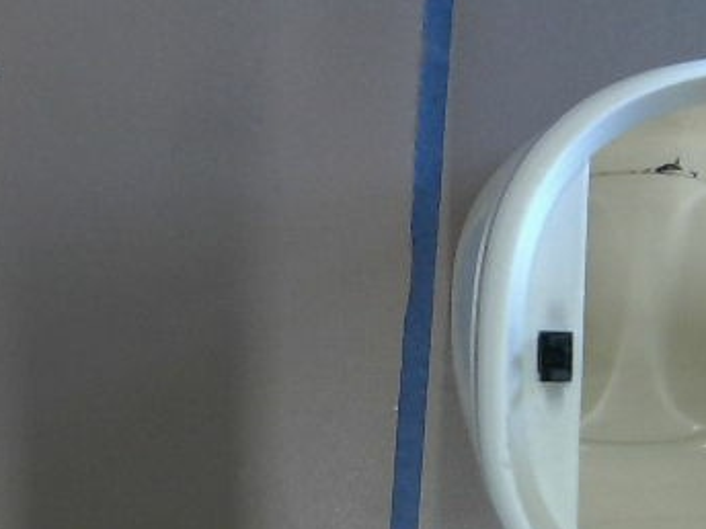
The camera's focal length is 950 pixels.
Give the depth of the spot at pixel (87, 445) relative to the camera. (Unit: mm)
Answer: 352
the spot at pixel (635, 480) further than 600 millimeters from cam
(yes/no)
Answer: no
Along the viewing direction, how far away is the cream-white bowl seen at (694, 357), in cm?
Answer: 34.3
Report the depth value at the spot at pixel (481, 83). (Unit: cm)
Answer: 34.3
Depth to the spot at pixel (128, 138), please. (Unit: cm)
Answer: 34.7
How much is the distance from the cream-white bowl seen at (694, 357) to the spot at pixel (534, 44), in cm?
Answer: 12.4
